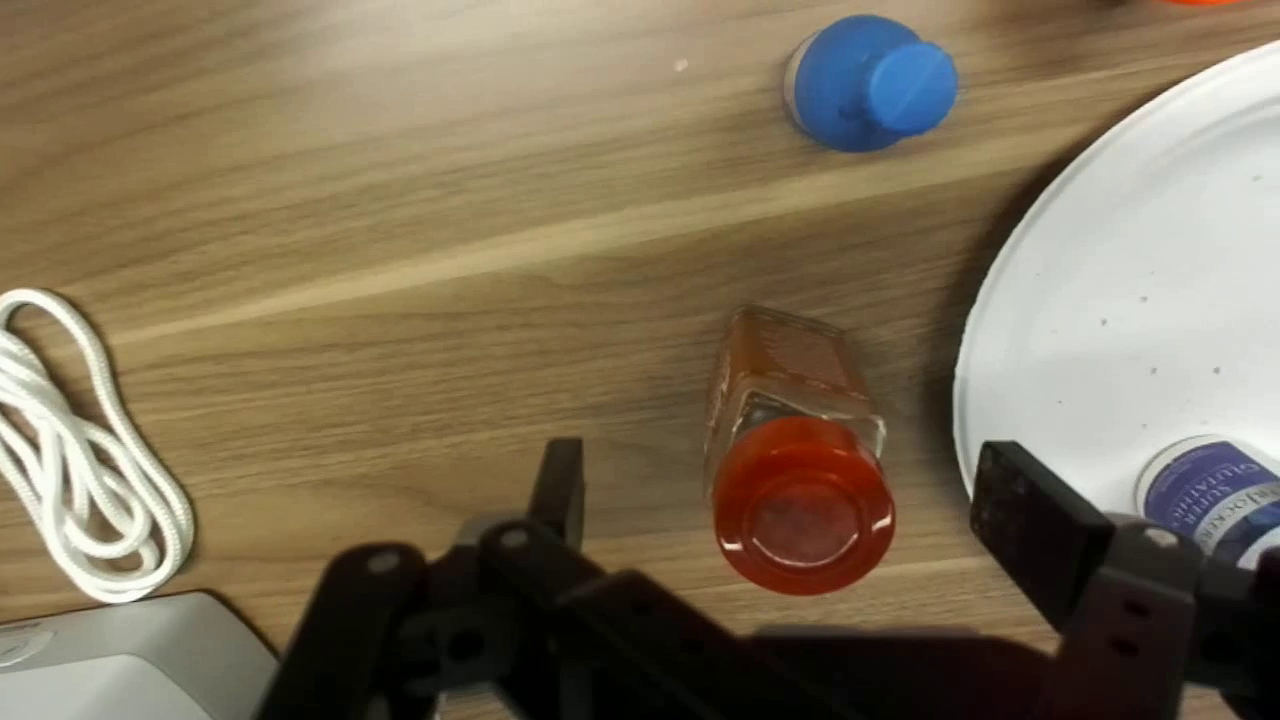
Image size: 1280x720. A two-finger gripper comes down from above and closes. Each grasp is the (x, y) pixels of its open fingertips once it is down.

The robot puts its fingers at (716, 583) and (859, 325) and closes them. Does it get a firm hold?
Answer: Yes

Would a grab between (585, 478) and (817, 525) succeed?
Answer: No

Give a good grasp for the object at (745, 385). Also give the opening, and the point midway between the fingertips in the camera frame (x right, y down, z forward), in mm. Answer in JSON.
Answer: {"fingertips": [[673, 435], [910, 497]], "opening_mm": 68, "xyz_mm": [41, 28, 203]}

